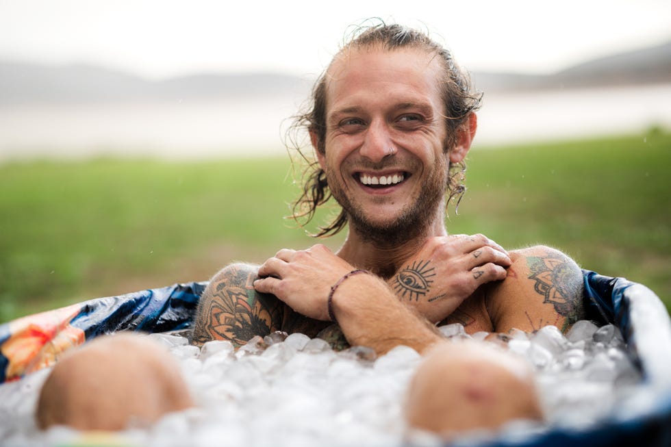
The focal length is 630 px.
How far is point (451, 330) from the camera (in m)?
2.28
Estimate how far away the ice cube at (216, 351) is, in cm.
229.9
